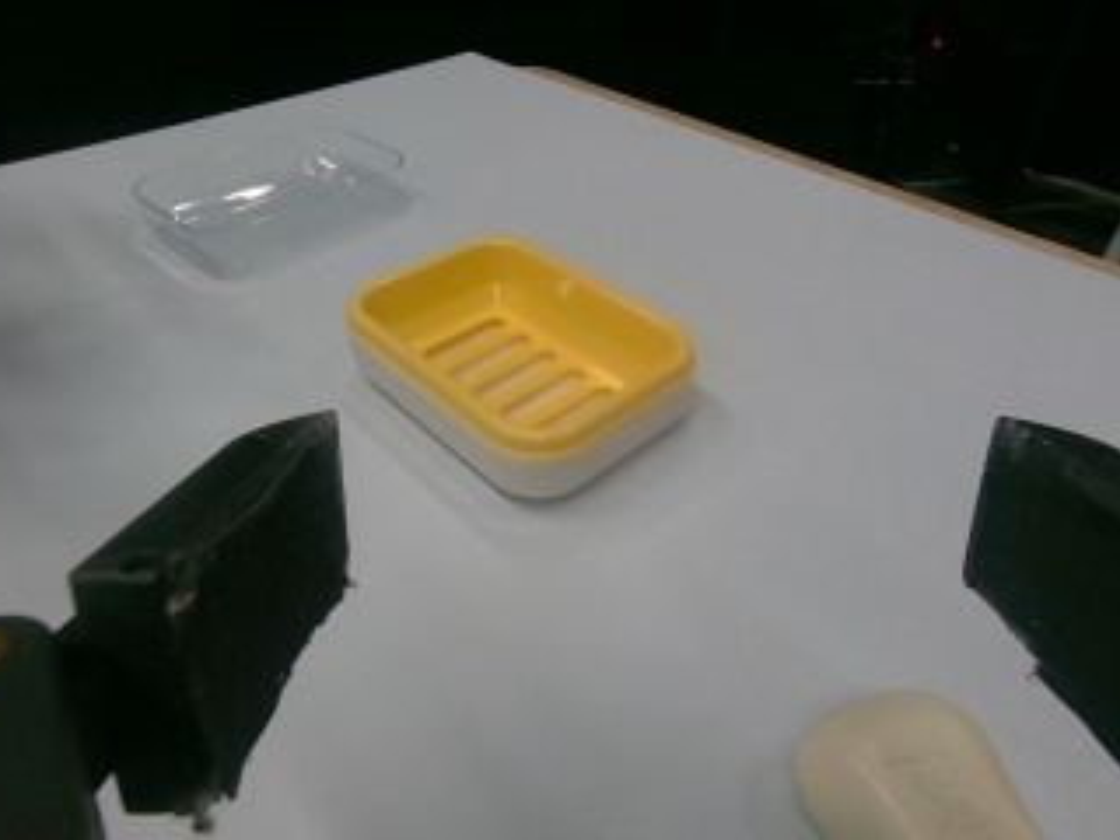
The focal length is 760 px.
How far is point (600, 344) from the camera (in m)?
0.326
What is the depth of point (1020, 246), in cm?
43.5
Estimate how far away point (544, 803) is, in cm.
19.9
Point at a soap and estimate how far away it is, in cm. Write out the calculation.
Location: (897, 768)
Edge pixels: (792, 764), (1002, 764)
Span in pixels = 1002 − 792 = 210 px
Physical span ≈ 4.9 cm
Depth = focal length × physical span ÷ span in pixels = 760 × 4.9 ÷ 210 = 17.7 cm
